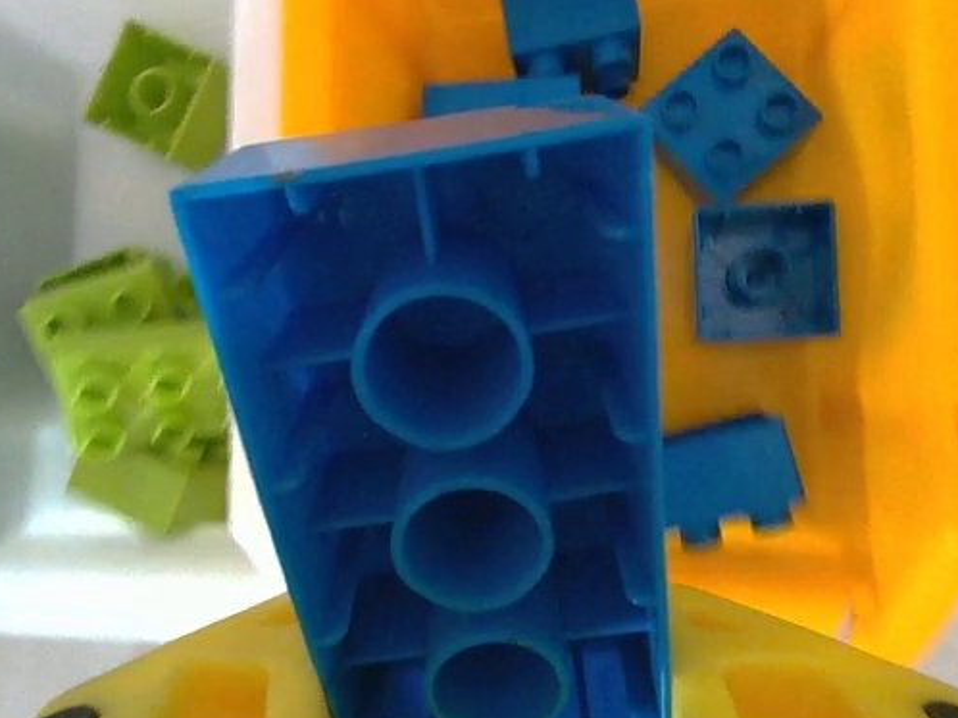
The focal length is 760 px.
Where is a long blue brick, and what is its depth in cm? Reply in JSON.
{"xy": [454, 472], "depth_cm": 6.5}
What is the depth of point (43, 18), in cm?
21.0
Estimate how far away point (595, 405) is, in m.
0.075
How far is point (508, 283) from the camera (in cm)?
6.4
